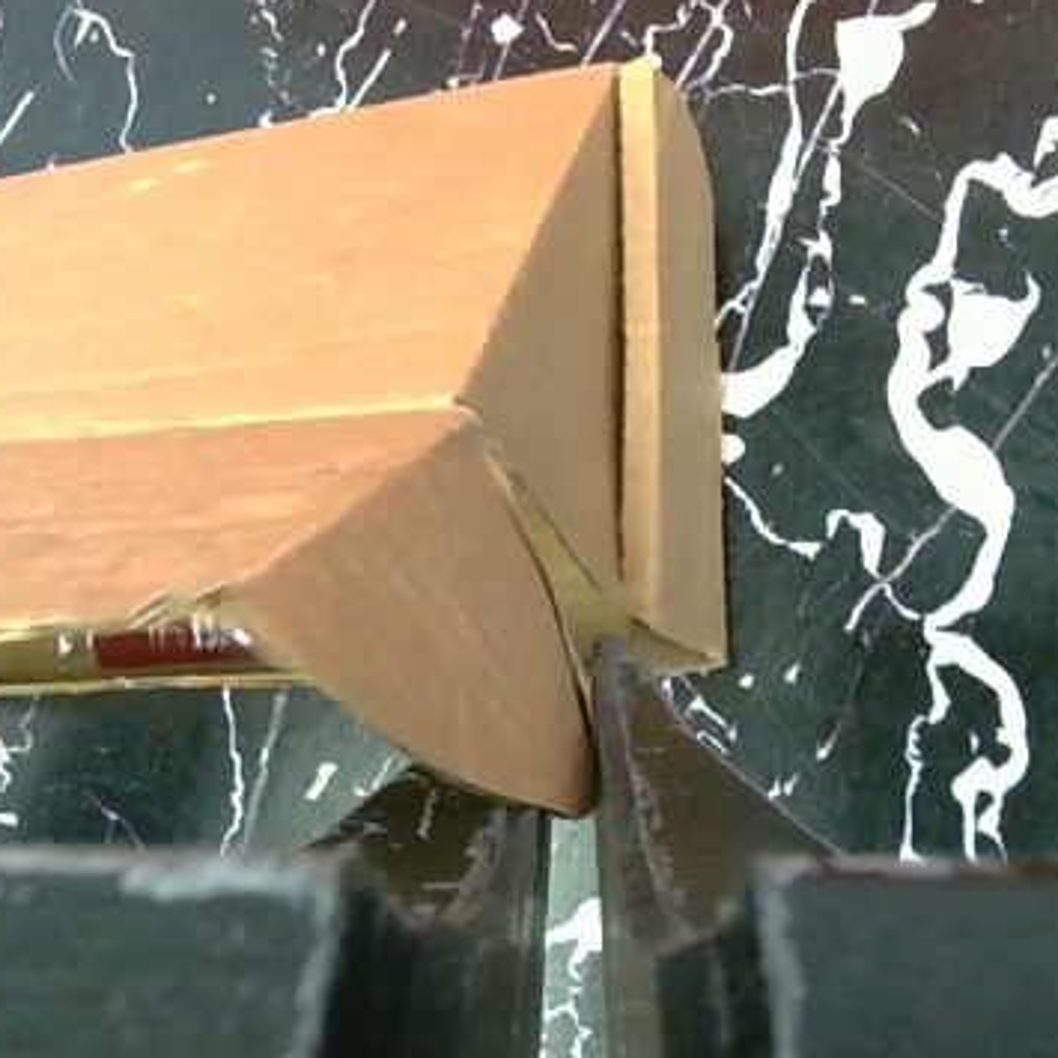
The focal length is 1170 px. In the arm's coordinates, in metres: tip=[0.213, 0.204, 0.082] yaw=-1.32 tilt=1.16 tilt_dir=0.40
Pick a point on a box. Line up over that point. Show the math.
Box: at (335, 403)
Going straight down, the gripper lands at: (576, 674)
Gap right in the picture ≈ -0.007 m
Gap up in the picture ≈ 0.020 m
Picture right, in the arm's axes = (cos(yaw), sin(yaw)) = (cos(-1.32), sin(-1.32)) = (0.248, -0.969)
Picture up, in the arm's axes = (-sin(yaw), cos(yaw)) = (0.969, 0.248)
Move = gap right × picture right + gap up × picture up = -0.007 × (0.248, -0.969) + 0.020 × (0.969, 0.248) = (0.018, 0.012) m
Target = tip + move = (0.213, 0.204) + (0.018, 0.012) = (0.231, 0.216) m
Length of the move = √(0.018² + 0.012²) = 0.022 m
Already lined up (within 0.02 m)? 0.022 ≥ 0.02, so no
